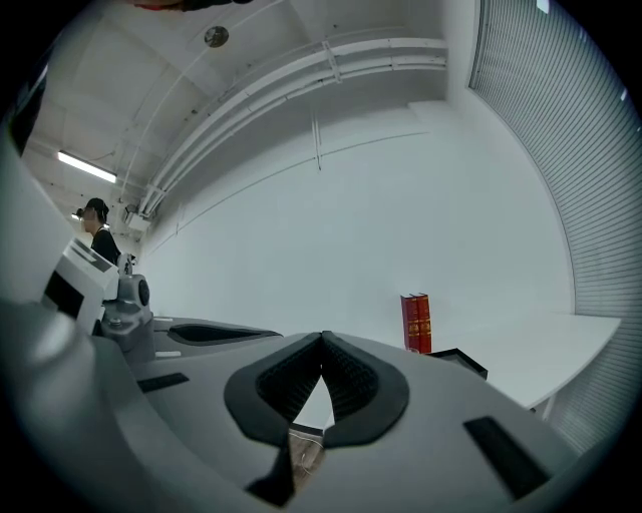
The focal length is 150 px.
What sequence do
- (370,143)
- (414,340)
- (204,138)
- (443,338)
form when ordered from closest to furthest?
(414,340)
(443,338)
(370,143)
(204,138)

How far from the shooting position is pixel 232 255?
1.24 m

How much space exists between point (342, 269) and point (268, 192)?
91.6 cm

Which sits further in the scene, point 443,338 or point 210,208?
point 210,208

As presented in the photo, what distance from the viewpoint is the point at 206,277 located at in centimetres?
134.9

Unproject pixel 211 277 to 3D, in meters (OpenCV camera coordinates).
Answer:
(-1.099, 0.189, 1.315)

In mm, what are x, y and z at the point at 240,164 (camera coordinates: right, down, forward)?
(-955, -1097, 1497)

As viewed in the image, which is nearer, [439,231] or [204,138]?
[439,231]

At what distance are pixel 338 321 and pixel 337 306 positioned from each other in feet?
0.29

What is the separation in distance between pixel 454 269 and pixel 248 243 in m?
1.44

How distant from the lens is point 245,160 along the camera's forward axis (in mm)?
1477

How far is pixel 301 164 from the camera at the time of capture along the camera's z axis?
3.745 feet

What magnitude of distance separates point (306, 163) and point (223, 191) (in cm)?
108.5

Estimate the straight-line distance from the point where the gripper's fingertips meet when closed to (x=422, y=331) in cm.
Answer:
66.7

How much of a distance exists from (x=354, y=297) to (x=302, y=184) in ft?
2.93

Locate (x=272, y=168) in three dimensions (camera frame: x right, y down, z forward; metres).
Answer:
(-0.457, -0.829, 1.257)

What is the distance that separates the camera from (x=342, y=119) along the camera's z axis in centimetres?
114.6

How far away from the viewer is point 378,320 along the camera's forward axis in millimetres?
765

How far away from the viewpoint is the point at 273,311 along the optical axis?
1.00m

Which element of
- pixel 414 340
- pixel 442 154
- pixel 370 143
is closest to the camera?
pixel 414 340

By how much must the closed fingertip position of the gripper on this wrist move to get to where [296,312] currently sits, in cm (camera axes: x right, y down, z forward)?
(-15.5, 29.5, 83.3)

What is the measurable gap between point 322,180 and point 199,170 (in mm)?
2432

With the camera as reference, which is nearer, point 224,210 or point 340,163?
point 340,163

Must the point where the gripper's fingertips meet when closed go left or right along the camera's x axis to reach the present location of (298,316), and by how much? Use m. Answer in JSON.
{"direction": "left", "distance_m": 0.141}

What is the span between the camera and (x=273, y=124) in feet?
4.80

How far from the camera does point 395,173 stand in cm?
86.3

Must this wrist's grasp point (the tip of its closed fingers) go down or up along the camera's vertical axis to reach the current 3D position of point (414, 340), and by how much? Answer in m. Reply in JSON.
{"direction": "down", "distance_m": 0.297}
